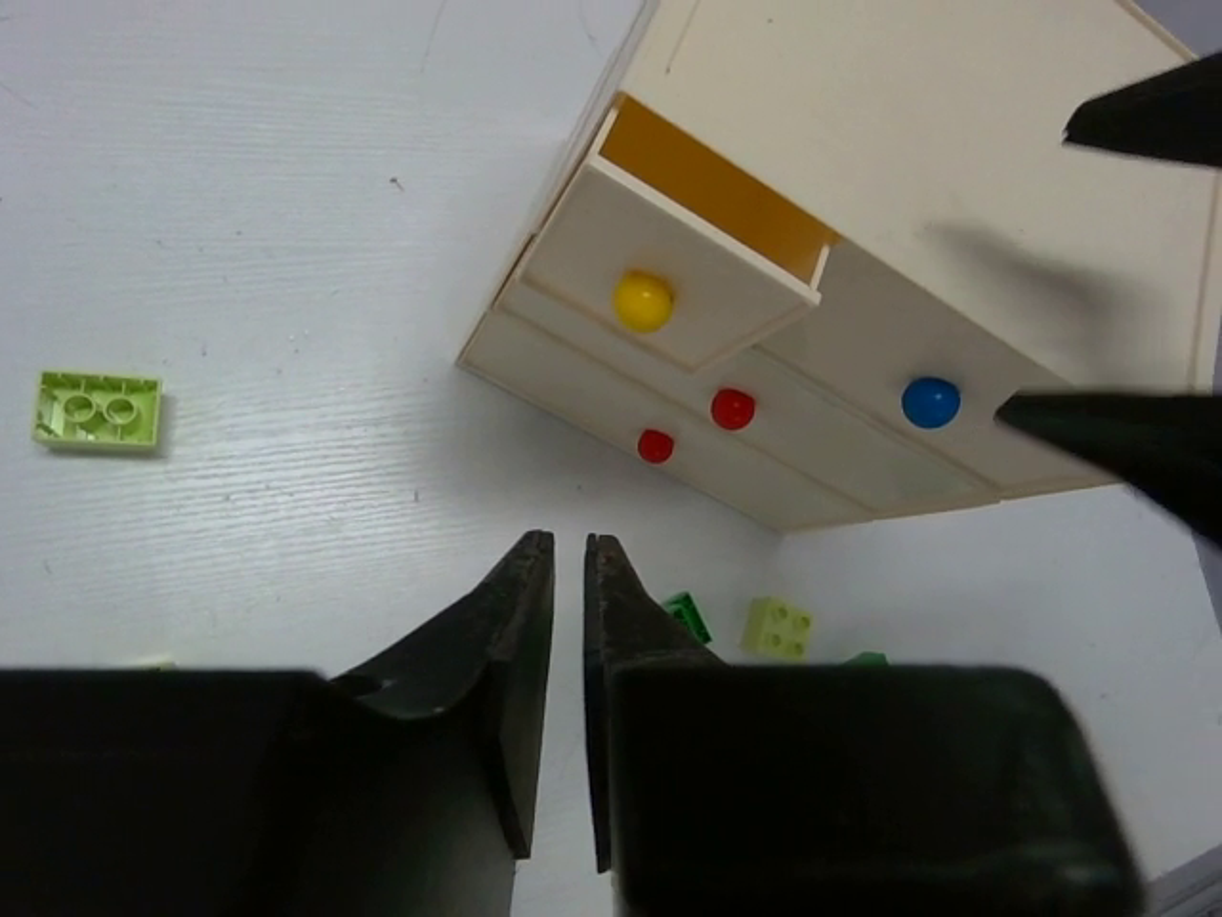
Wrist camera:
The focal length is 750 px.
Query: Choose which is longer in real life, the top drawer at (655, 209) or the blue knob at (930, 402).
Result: The top drawer.
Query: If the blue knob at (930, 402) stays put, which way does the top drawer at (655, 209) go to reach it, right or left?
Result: Right.
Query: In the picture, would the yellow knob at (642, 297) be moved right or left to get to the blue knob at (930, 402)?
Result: Right.
